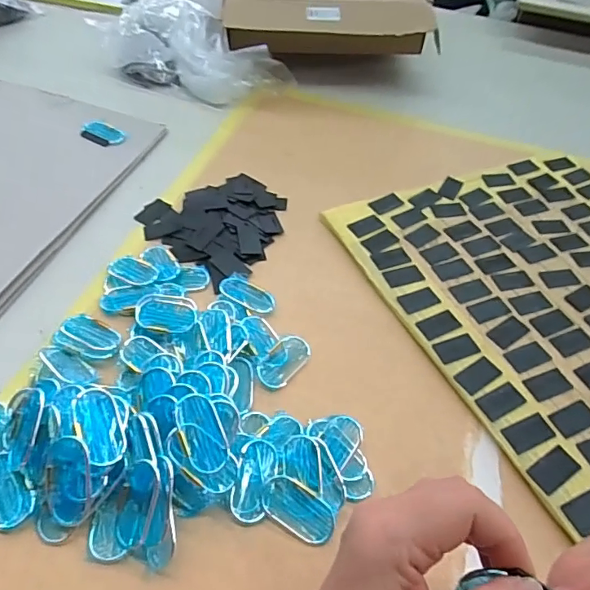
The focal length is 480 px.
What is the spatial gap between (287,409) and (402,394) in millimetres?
107

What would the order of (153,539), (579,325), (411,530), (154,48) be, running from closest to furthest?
(411,530) < (153,539) < (579,325) < (154,48)

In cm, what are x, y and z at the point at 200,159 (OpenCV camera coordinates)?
(-12.6, -18.2, 64.7)

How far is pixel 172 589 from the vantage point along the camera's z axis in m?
0.321

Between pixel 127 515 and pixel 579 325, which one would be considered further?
pixel 579 325

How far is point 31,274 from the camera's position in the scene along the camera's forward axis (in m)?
0.491

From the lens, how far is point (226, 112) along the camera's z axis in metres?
0.757

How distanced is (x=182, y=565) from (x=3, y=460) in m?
0.155

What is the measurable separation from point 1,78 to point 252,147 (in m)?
0.491

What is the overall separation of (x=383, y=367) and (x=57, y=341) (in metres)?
0.296

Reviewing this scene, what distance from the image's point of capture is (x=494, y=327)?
1.587 ft

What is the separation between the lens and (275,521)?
0.354 m

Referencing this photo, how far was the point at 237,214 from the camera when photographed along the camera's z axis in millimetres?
568

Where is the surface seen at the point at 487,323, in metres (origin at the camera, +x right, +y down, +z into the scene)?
(0.194, 0.029, 0.486)

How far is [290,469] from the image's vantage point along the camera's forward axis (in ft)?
1.223

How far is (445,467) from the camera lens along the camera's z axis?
398mm

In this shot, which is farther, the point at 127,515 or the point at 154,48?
the point at 154,48

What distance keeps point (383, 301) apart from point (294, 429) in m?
0.171

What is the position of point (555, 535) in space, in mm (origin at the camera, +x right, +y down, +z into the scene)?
(194, 180, 361)

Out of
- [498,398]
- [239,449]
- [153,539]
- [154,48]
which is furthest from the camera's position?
[154,48]

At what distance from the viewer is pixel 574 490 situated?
1.242ft

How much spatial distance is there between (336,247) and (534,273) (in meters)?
0.223

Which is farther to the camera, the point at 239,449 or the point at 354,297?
the point at 354,297
